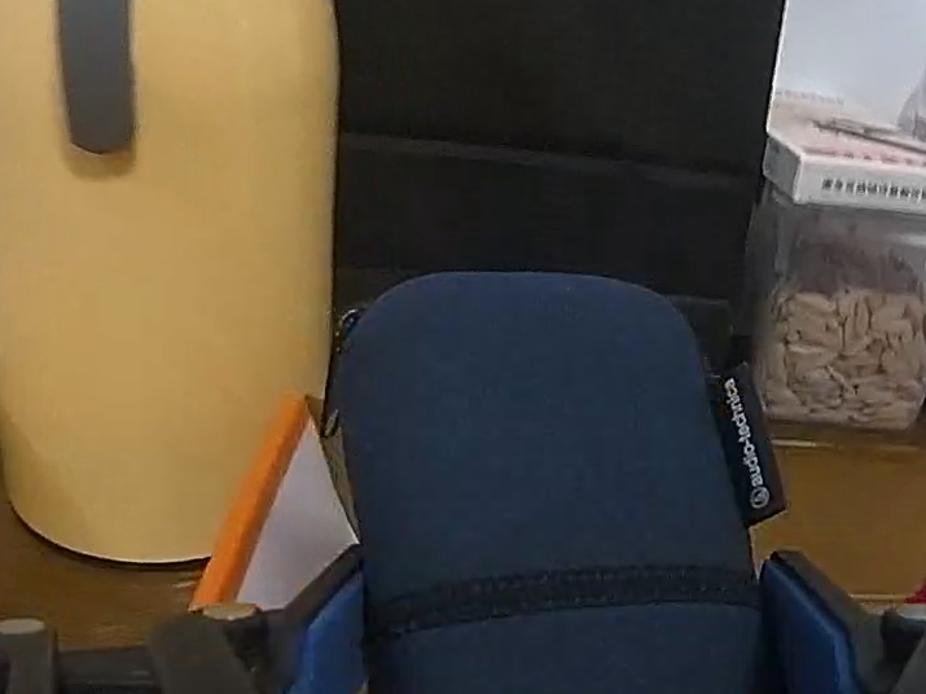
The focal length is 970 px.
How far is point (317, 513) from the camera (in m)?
0.310
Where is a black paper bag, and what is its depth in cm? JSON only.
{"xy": [560, 9], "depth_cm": 41.2}
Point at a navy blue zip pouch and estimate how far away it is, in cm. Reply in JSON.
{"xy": [547, 501], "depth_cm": 13.4}
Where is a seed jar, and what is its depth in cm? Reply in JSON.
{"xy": [858, 307], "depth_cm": 46.5}
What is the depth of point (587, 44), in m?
0.418
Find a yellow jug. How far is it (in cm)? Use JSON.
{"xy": [158, 190], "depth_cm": 27.3}
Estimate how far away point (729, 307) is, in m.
0.467
